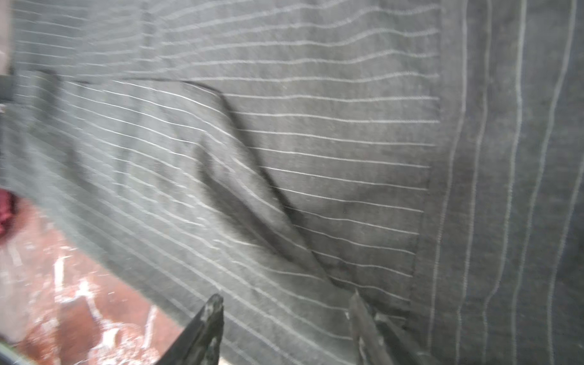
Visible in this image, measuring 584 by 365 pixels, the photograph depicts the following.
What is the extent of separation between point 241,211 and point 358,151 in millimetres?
84

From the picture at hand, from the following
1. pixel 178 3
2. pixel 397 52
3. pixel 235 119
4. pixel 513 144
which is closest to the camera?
pixel 513 144

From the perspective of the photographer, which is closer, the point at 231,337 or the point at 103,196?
the point at 231,337

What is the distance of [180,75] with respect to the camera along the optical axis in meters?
0.180

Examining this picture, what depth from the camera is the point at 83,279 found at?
23.7 centimetres

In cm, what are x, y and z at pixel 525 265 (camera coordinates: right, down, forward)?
(9.8, 3.3, 9.5)

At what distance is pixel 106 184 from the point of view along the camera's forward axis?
0.214m

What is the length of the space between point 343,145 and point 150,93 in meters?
0.179

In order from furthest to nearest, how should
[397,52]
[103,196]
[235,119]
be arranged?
1. [103,196]
2. [235,119]
3. [397,52]

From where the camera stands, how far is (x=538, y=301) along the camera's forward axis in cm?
9.3

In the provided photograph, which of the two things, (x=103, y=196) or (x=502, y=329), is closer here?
(x=502, y=329)

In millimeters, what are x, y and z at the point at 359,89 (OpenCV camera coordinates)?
(38, -49, 123)

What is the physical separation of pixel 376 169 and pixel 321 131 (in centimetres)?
3.8

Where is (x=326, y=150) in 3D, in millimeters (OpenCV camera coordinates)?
(20, -18, 129)

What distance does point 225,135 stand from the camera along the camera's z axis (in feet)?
0.503

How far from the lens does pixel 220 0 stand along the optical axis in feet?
0.539

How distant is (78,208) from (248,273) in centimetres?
22.5

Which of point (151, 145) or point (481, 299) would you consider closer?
point (481, 299)

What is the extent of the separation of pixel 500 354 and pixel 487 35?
0.426 feet

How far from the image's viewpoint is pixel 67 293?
24.8 centimetres

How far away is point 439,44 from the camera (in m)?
0.107

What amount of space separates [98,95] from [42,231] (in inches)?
8.00

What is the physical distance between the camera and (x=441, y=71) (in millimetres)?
106
